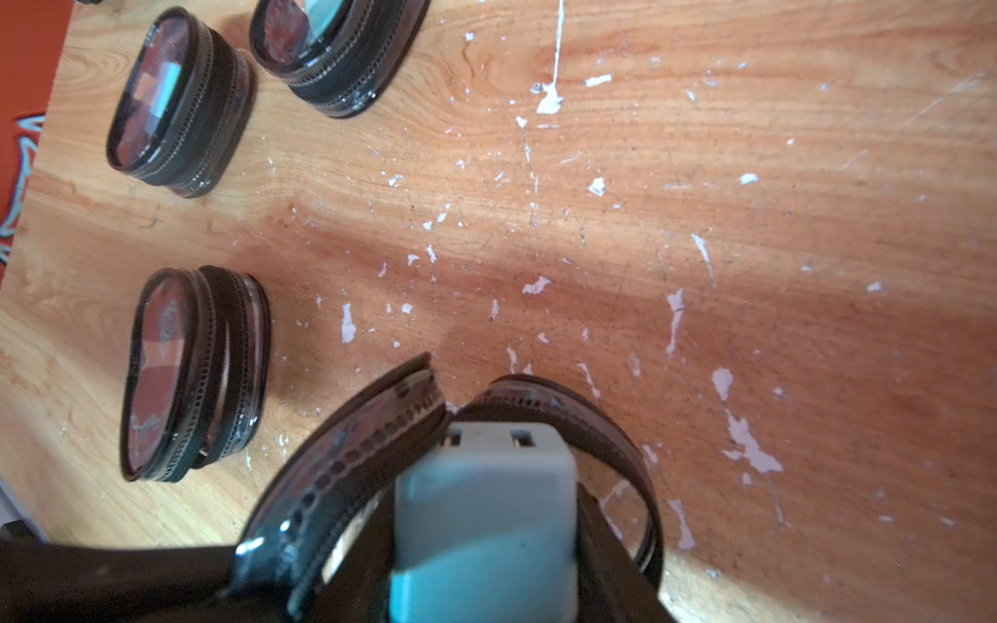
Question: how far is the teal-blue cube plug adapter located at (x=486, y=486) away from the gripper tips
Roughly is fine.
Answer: Approximately 3 centimetres.

